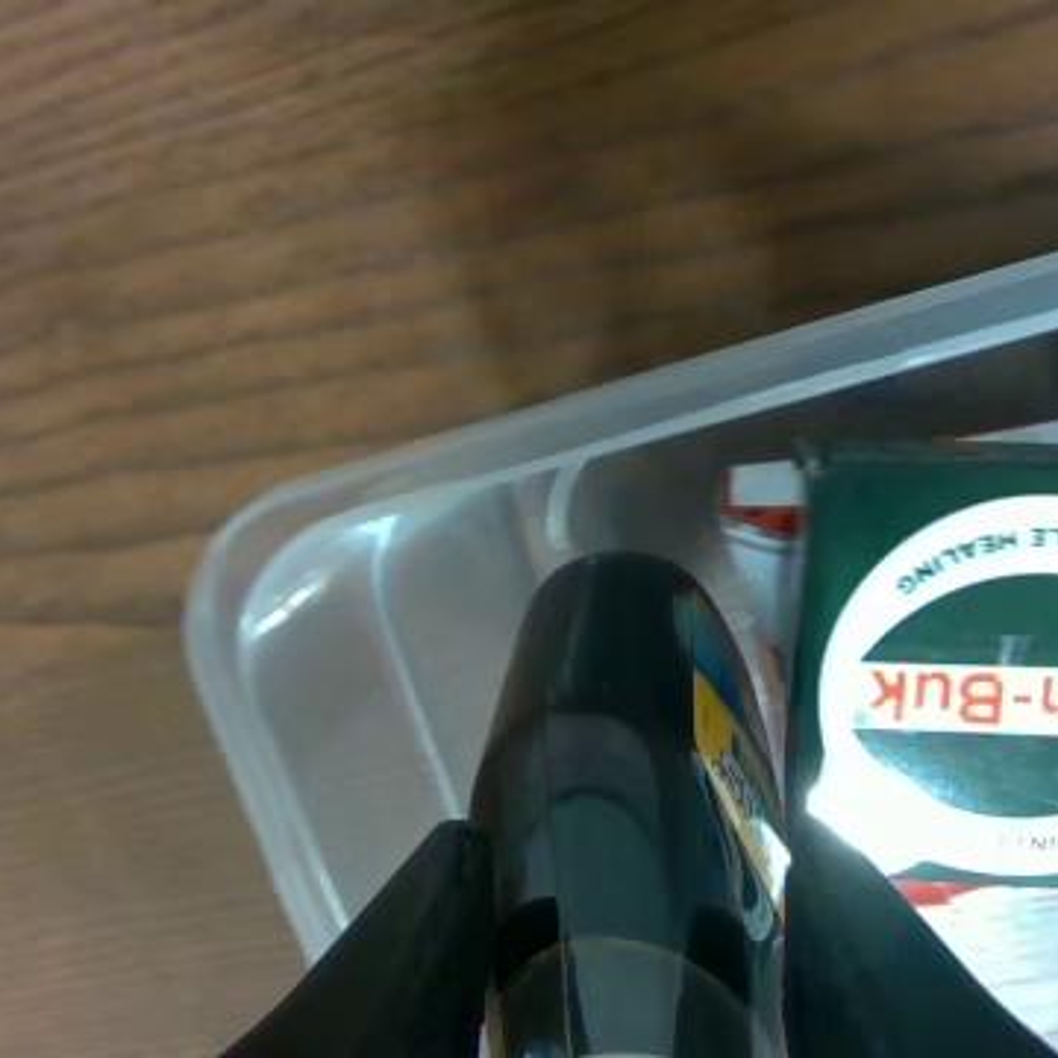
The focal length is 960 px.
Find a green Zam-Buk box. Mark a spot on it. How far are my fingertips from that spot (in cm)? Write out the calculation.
Where the fingertips would meet: pixel (601, 867), depth ≈ 9.5 cm
Green Zam-Buk box: pixel (1030, 656), depth ≈ 12.8 cm
Ahead = object depth - fingertip depth = 12.8 - 9.5 = 3.3 cm
Right of the fingertips ≈ 5.7 cm
Down from the fingertips ≈ -1.7 cm
Straight-line distance = sqrt(ahead^2 + right^2 + down^2) = sqrt(3.3^2 + 5.7^2 + (-1.7)^2) = 6.8 cm
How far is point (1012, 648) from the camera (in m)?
0.127
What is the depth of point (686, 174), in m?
0.181
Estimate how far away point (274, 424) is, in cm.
20.7
